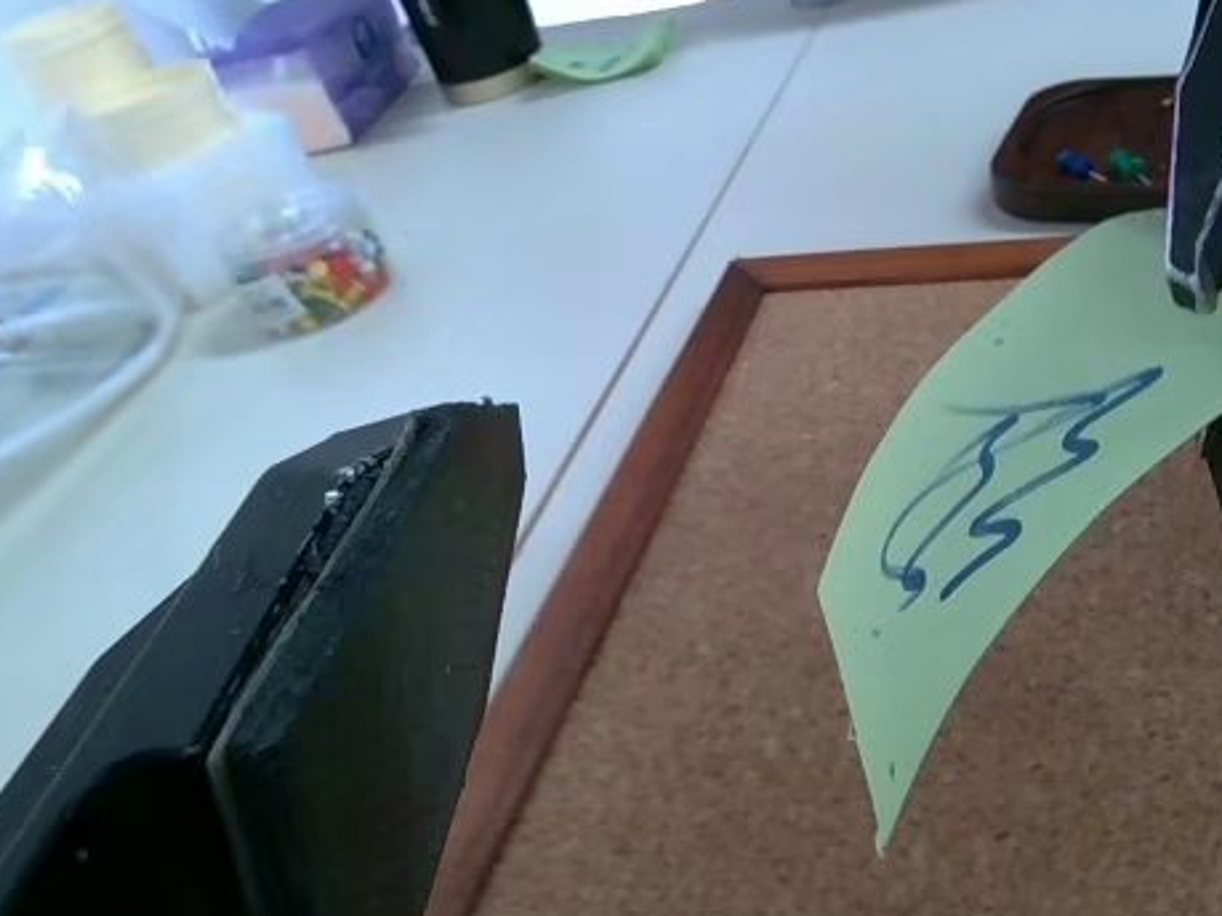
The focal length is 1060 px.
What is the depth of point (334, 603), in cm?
6.4
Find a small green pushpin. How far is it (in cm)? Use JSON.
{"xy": [1130, 169], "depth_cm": 34.1}
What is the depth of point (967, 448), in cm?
12.0
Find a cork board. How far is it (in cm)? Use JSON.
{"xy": [1111, 829], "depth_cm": 17.0}
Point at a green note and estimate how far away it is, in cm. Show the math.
Location: (608, 62)
Edge pixels: (541, 72), (673, 40)
Size in the image = √((673 − 541)² + (72 − 40)²) = 136 px
Actual size ≈ 8.1 cm
Depth = focal length × actual size / size in the image = 1060 × 8.1 / 136 = 63.1 cm
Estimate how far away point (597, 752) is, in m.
0.210
